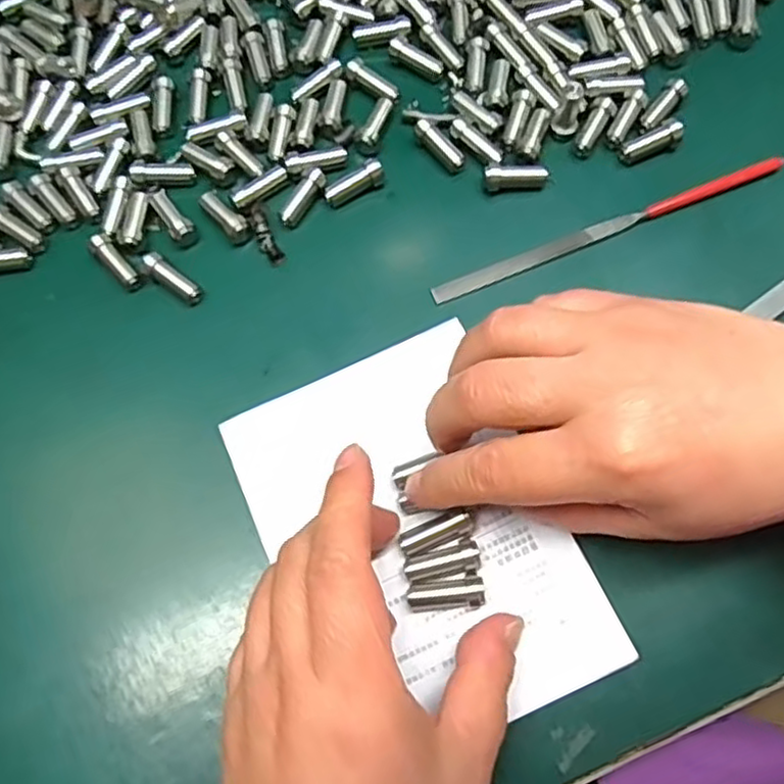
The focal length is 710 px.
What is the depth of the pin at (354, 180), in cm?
30.7
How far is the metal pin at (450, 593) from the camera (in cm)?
24.9
